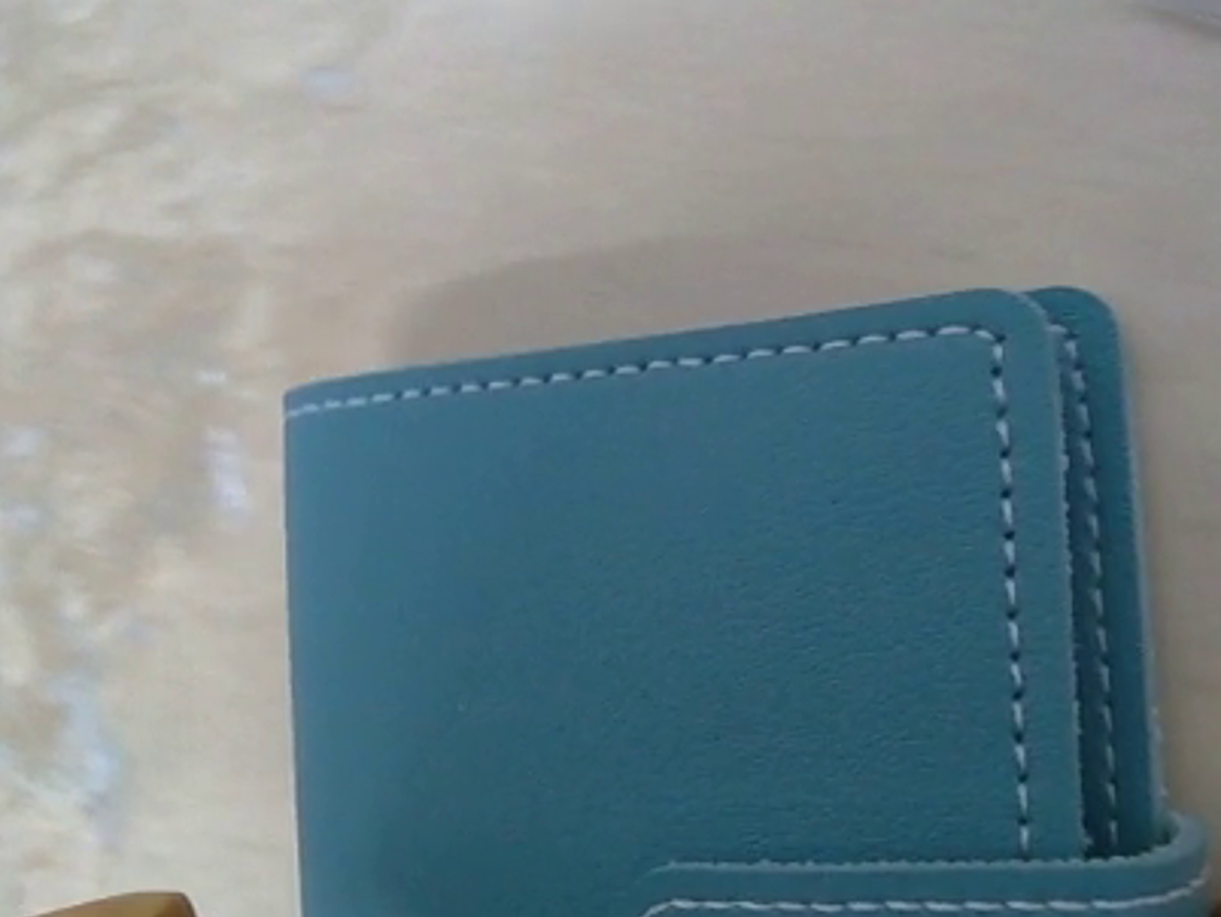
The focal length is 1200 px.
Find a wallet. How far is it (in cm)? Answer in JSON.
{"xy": [754, 876], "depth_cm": 8.8}
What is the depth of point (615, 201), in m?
0.118
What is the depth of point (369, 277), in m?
0.132
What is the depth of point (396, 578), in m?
0.104
